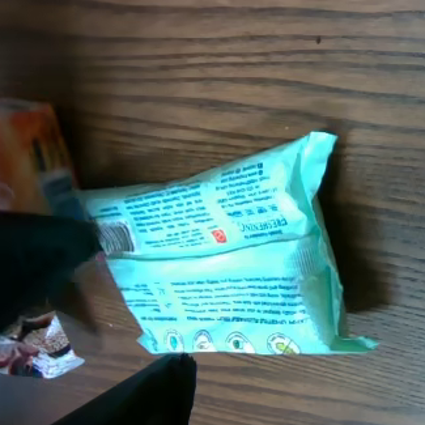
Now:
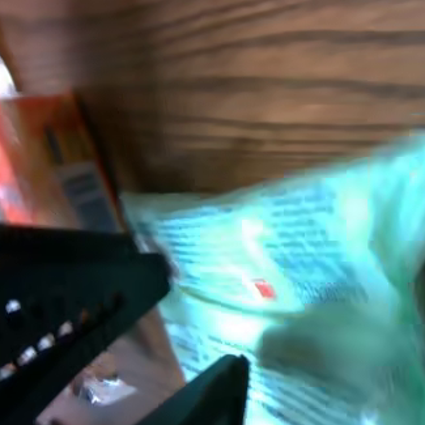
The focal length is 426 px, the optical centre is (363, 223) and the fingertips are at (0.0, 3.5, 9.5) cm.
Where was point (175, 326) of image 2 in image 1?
[134, 290]
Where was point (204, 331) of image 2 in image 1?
[167, 281]
